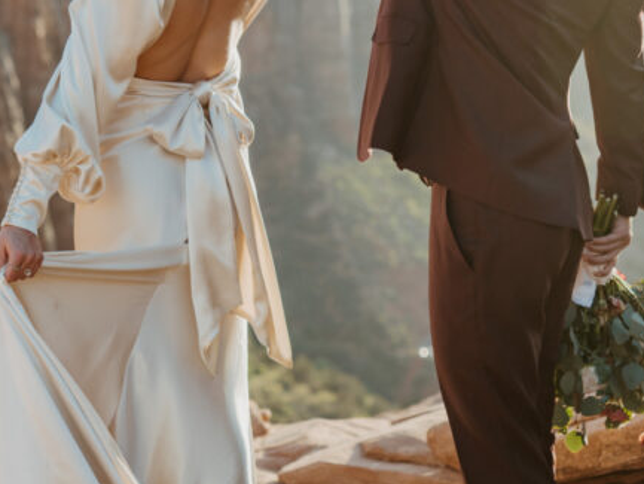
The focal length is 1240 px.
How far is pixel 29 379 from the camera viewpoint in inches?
111

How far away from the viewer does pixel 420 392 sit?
41.1m

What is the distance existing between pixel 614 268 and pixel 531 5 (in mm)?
814

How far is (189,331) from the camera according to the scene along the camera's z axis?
3.07 metres

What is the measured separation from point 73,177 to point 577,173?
3.83 ft

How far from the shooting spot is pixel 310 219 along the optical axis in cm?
4963

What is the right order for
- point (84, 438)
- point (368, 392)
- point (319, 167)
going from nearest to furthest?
point (84, 438)
point (368, 392)
point (319, 167)

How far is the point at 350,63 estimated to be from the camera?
59.8m

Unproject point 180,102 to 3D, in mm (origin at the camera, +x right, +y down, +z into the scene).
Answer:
(-353, -348, 3091)

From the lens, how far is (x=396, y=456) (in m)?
5.05

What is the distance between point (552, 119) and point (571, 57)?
0.21 m

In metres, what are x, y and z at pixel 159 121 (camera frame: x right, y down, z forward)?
(-0.40, -0.30, 3.05)

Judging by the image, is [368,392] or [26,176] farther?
[368,392]

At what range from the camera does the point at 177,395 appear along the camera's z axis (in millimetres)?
3021

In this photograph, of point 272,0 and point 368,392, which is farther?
point 272,0

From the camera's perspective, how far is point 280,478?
17.6 feet

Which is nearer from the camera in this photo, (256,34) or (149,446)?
(149,446)

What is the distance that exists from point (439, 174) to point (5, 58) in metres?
26.6

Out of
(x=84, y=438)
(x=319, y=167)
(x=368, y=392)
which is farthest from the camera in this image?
(x=319, y=167)

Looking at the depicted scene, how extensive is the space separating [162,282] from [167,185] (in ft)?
0.79

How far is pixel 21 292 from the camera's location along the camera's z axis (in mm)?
2895

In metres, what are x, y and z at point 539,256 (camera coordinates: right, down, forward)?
(0.48, 0.03, 2.74)

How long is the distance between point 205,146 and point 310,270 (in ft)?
145
